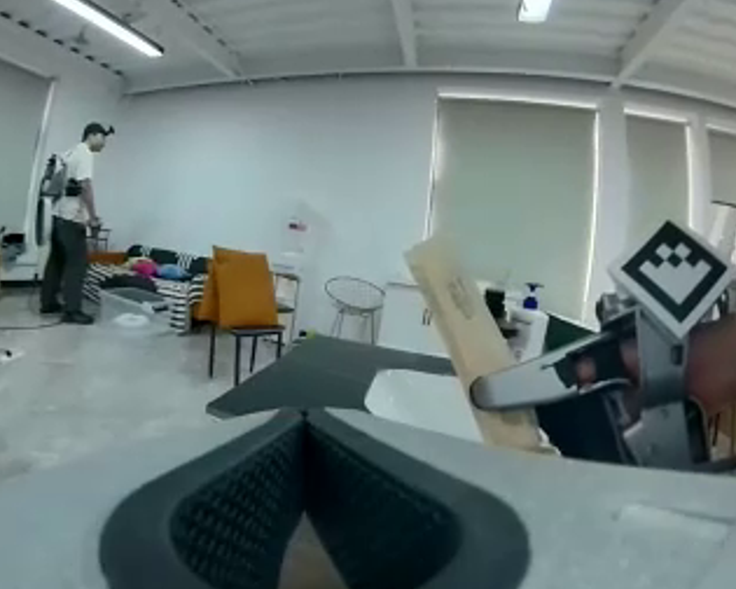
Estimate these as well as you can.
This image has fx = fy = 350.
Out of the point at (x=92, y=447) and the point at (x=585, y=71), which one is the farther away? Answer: The point at (x=585, y=71) is the more distant one.
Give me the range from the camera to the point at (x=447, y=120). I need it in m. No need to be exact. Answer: The camera is 3.1m from the point at (x=447, y=120).
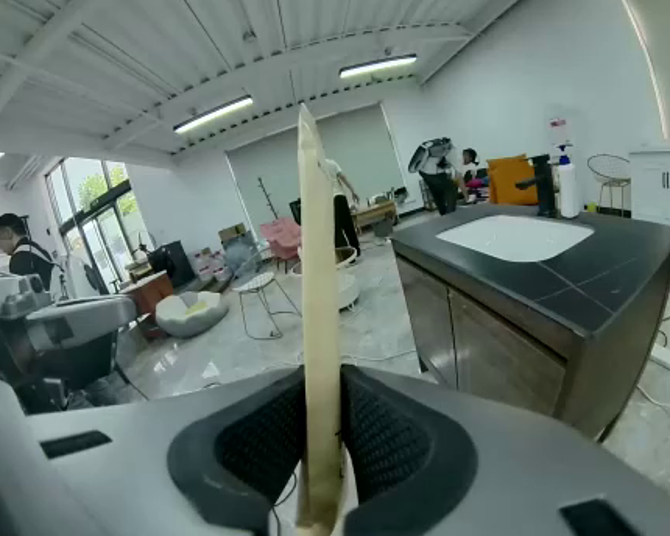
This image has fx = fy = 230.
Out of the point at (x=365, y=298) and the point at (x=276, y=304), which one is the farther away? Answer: The point at (x=276, y=304) is the more distant one.
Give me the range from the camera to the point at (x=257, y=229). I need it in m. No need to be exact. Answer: The camera is 5.0m from the point at (x=257, y=229).
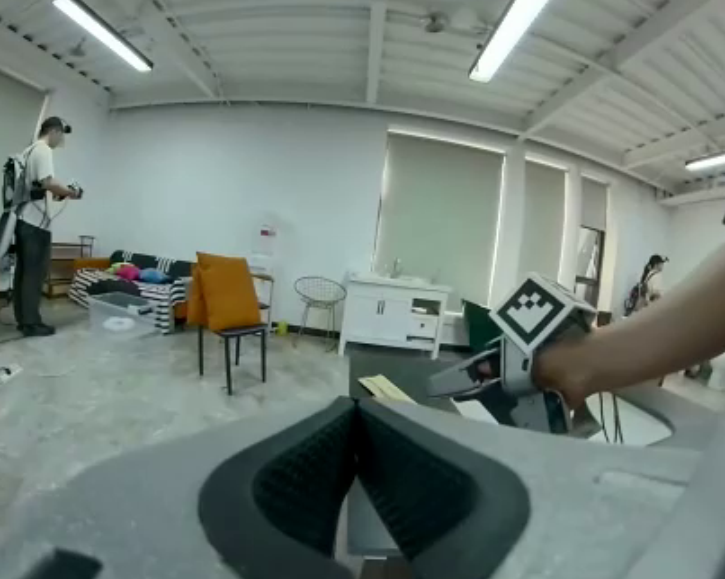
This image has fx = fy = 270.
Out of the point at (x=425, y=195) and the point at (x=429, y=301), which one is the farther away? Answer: The point at (x=425, y=195) is the more distant one.
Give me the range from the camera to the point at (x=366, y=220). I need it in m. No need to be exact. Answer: The camera is 3.0m from the point at (x=366, y=220).
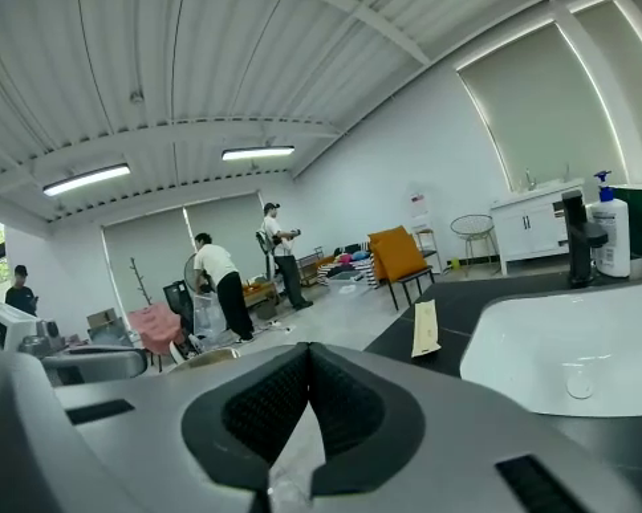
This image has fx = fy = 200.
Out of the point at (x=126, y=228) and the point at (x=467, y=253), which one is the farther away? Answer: The point at (x=126, y=228) is the more distant one.
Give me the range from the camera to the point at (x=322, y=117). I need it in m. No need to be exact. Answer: The camera is 2.9m from the point at (x=322, y=117).
